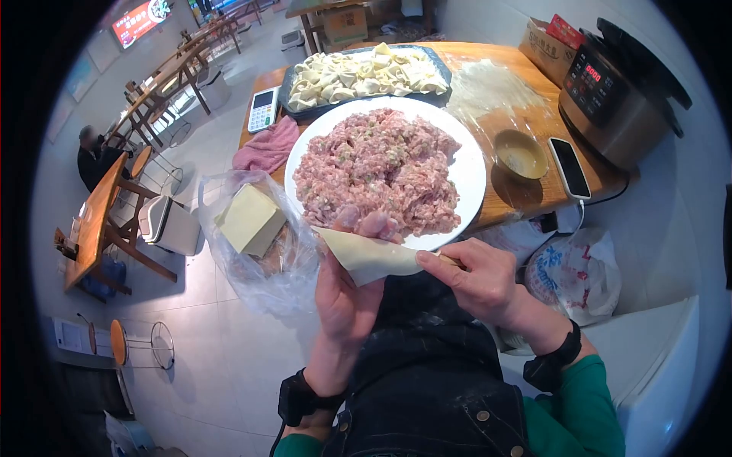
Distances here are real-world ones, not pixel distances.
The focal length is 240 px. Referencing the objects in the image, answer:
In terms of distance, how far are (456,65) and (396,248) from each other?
26.42 inches

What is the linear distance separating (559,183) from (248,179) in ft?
2.106

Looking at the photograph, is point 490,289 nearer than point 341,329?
Yes

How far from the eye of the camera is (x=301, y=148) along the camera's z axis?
0.405 m

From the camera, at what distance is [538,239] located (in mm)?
803

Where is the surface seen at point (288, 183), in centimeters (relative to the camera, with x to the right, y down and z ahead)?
(-17.0, -9.5, 37.9)

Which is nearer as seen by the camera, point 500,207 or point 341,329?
point 341,329

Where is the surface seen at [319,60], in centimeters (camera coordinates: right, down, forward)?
(-18.6, -49.7, 49.5)

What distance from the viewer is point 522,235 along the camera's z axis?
0.810 meters

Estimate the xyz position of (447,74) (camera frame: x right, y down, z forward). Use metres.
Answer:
(0.154, -0.410, 0.470)

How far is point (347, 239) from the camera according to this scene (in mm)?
195

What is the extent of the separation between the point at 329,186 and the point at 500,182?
1.019 ft

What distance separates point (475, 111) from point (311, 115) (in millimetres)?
383

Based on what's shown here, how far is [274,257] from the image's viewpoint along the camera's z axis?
360mm

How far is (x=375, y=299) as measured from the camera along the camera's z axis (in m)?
0.246

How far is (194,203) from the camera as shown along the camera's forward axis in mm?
1346

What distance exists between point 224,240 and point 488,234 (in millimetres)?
875

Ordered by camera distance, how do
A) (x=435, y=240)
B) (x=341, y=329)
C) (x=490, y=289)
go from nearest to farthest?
(x=490, y=289) → (x=341, y=329) → (x=435, y=240)

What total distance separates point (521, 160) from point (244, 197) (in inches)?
20.45

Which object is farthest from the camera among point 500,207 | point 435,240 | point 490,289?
point 500,207

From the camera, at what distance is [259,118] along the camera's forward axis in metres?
0.458

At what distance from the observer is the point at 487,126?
452 mm
